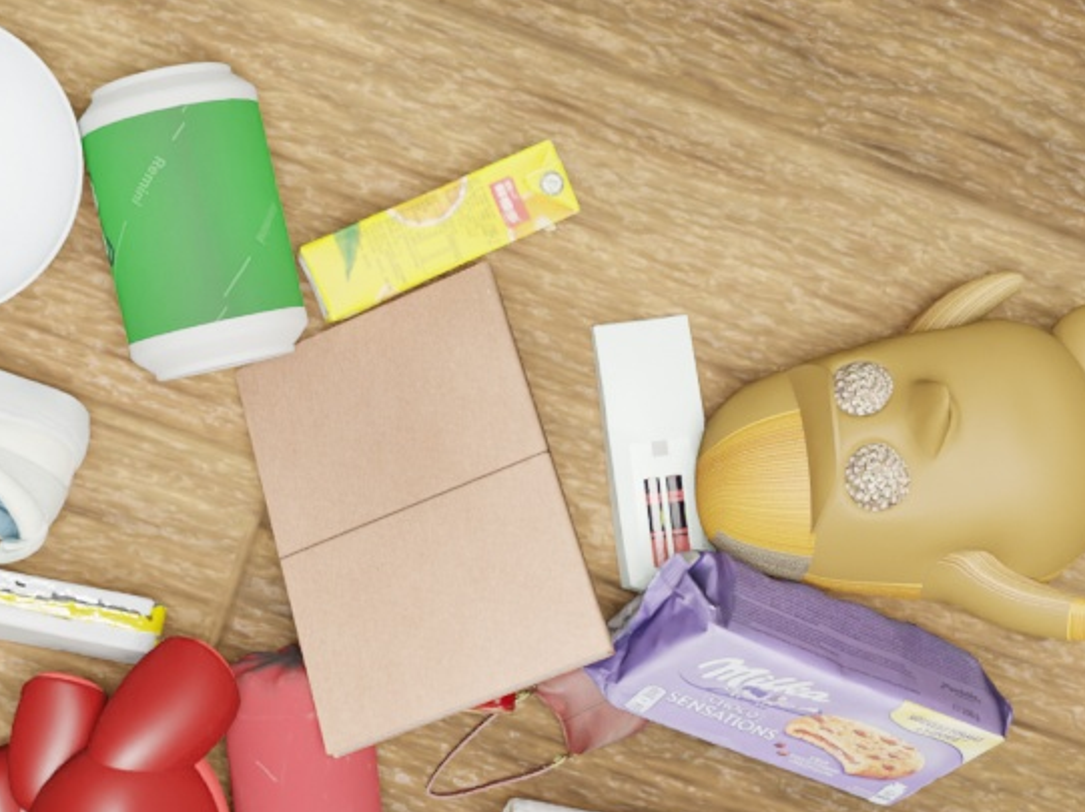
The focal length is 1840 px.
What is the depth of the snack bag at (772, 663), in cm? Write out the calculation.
Opposite edges: (630, 609), (998, 745)
True size ≈ 19.3 cm
Size in the image = √((998 − 630)² + (745 − 609)²) = 392 px
Distance from the camera = focal length × true size / size in the image = 1840 × 19.3 / 392 = 90.6 cm
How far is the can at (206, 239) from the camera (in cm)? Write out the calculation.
Opposite edges: (152, 69), (224, 370)
True size ≈ 15.0 cm
Size in the image = √((224 − 152)² + (370 − 69)²) = 309 px
Distance from the camera = focal length × true size / size in the image = 1840 × 15.0 / 309 = 89.3 cm
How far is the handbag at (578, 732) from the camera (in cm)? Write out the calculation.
Opposite edges: (427, 795), (622, 709)
True size ≈ 11.0 cm
Size in the image = √((622 − 427)² + (795 − 709)²) = 213 px
Distance from the camera = focal length × true size / size in the image = 1840 × 11.0 / 213 = 95.0 cm
